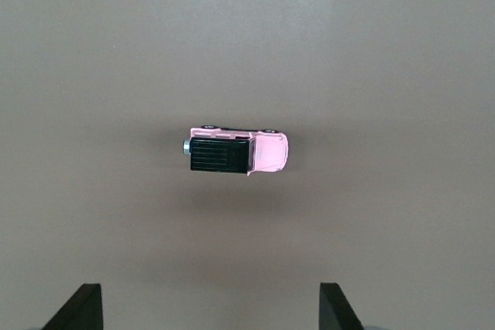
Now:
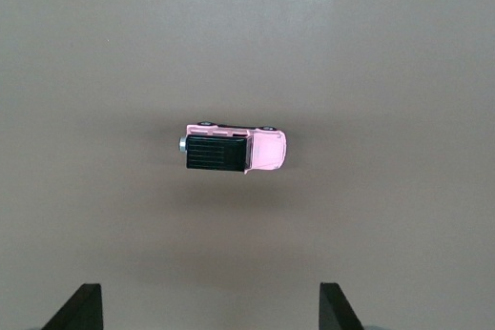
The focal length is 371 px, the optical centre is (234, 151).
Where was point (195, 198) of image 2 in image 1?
[199, 201]
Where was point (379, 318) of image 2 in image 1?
[380, 318]
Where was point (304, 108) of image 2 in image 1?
[305, 111]
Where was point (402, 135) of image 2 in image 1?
[402, 137]
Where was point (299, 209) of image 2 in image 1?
[302, 210]
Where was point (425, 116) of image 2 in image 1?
[425, 118]
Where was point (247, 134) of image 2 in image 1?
[249, 136]
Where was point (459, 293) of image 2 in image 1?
[461, 293]
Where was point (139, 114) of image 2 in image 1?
[144, 118]
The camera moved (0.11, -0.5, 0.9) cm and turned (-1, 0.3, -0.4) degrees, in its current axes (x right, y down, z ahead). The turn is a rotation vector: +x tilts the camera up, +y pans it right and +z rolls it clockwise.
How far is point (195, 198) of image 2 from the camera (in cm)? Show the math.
Same point in image 1: (199, 201)
Lens distortion: small
Without the rotation = (199, 201) rotated by (1, -0.3, 0.4) degrees = (197, 194)
Shift in y = 194 - 198 = -4 px, too small to triangulate
Estimated depth ≈ 50.8 cm
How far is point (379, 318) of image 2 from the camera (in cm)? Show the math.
Same point in image 1: (380, 318)
Lens distortion: small
Without the rotation = (380, 318) rotated by (1, -0.3, 0.4) degrees = (376, 311)
Shift in y = 311 - 318 = -7 px, too small to triangulate
Estimated depth ≈ 54.6 cm
